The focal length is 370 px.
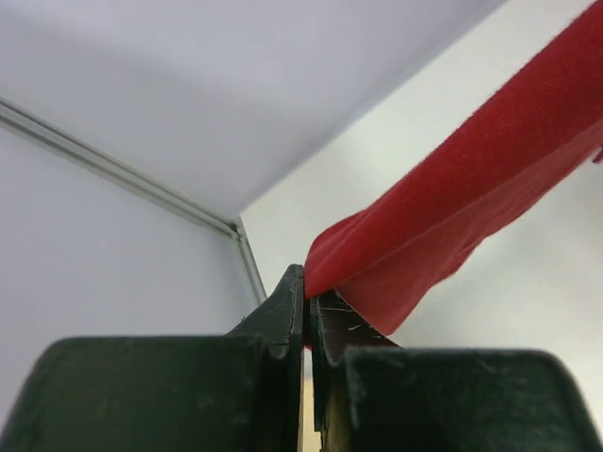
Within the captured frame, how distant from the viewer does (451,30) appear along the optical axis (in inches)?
28.49

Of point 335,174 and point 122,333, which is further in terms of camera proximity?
point 335,174

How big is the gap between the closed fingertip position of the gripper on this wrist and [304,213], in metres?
0.617

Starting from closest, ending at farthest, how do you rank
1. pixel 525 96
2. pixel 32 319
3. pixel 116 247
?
pixel 525 96, pixel 32 319, pixel 116 247

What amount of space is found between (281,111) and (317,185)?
0.547ft

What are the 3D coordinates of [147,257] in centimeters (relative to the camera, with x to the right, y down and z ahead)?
(-27.5, 5.4, 63.5)

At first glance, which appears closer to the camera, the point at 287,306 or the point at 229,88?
the point at 287,306

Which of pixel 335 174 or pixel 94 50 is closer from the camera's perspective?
pixel 94 50

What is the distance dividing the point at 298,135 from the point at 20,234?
521 mm

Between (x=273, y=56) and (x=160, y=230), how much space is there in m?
0.388

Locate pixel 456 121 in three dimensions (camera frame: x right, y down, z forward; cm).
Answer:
(26.7, -18.6, 65.1)

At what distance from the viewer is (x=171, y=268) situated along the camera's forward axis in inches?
26.39

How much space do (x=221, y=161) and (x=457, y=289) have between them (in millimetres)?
522

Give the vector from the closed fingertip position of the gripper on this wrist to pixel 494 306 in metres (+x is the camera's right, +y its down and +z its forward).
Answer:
(0.261, 0.093, 0.361)

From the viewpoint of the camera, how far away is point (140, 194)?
73.3 centimetres

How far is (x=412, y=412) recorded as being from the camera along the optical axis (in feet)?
0.099

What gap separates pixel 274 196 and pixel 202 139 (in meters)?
0.200

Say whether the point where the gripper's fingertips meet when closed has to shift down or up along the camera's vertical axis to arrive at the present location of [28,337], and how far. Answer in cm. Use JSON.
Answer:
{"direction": "down", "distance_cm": 10.3}

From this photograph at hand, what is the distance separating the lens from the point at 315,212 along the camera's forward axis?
0.750m

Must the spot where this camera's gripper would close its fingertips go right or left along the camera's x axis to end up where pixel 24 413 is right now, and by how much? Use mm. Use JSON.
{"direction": "left", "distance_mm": 25}

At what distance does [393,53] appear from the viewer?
72.1cm

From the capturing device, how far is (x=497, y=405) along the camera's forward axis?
0.030 meters

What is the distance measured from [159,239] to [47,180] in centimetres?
20.3

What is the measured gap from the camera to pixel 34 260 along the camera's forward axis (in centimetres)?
46.4

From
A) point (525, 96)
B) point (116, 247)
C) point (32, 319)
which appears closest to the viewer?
point (525, 96)

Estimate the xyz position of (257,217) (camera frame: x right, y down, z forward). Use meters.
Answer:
(-0.110, -0.020, 0.836)

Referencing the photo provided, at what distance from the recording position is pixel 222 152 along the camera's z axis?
2.506 ft
